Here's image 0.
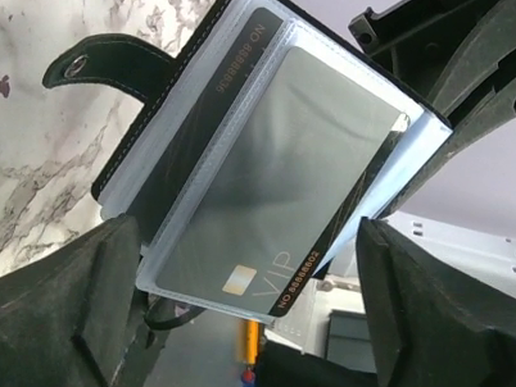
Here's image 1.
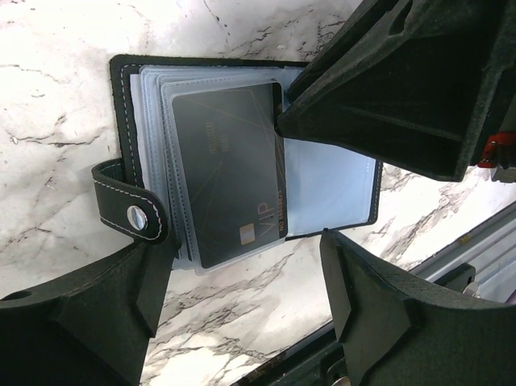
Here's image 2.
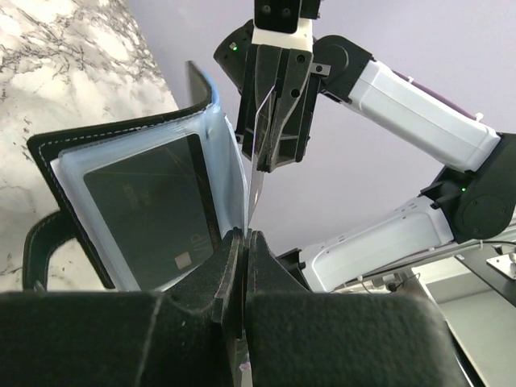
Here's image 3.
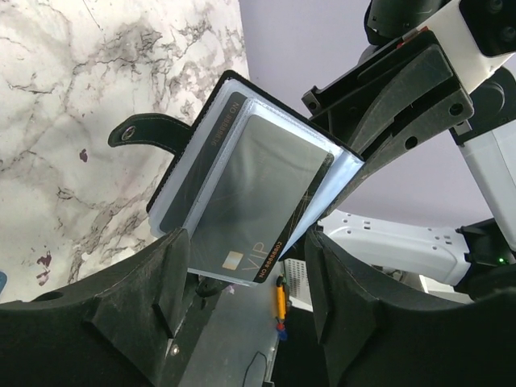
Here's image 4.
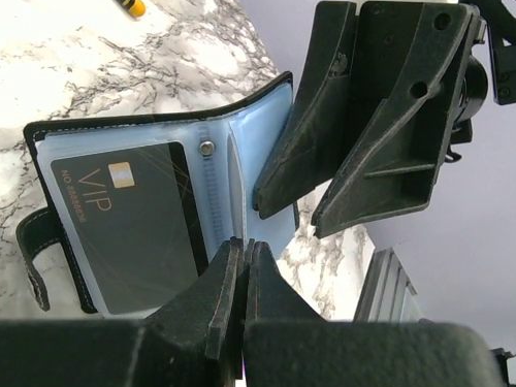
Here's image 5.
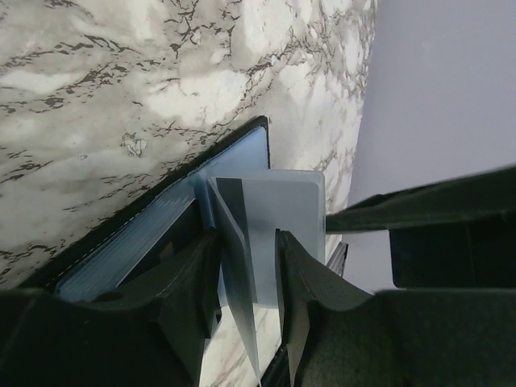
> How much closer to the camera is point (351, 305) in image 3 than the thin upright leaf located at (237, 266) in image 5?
0.065 m
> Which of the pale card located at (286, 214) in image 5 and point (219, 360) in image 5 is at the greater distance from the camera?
point (219, 360) in image 5
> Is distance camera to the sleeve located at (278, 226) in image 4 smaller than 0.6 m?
yes
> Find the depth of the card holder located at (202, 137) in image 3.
0.155 m
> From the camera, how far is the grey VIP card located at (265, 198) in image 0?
0.160 m
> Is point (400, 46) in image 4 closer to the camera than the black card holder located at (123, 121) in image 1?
no
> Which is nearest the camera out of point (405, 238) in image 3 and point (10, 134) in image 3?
point (10, 134) in image 3
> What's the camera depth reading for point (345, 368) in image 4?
0.031 m
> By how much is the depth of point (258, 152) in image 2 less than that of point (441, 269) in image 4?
0.379 m
